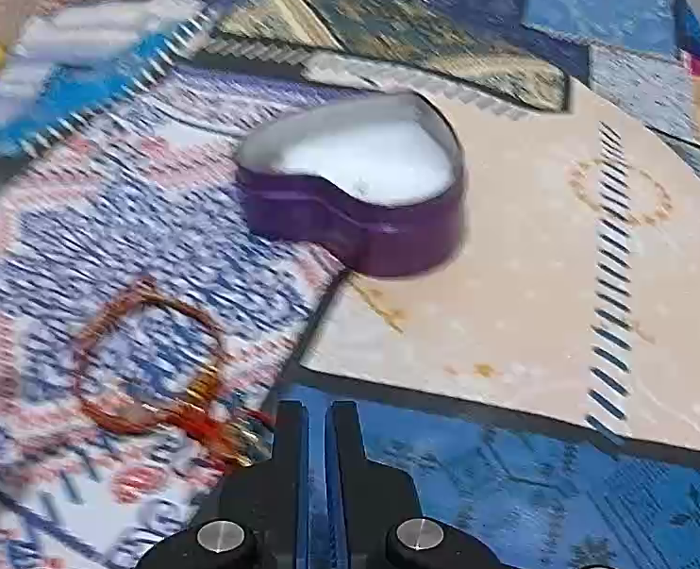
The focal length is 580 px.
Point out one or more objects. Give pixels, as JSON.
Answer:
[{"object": "bracelet", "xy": [147, 360]}]

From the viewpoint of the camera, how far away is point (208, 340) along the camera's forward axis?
20.4cm

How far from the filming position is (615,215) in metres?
0.245

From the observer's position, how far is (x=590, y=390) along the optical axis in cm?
17.4

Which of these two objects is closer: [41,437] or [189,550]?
[189,550]

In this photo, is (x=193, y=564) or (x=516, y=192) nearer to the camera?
(x=193, y=564)

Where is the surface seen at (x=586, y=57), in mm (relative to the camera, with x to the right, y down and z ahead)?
(264, -247, 572)

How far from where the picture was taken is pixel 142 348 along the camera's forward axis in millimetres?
201

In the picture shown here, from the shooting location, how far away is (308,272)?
22.8 centimetres

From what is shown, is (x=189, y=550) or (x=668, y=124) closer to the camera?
(x=189, y=550)

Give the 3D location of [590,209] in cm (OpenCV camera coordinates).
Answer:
(11.0, -3.4, 25.0)

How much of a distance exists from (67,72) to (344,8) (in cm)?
31.5

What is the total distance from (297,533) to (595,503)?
10.3 cm

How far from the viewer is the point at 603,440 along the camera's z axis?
160 millimetres

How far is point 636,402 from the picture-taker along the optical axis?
16.9 cm

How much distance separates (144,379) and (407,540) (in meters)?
0.139

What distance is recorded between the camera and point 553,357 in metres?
0.187

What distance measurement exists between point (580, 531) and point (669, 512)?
0.094 ft
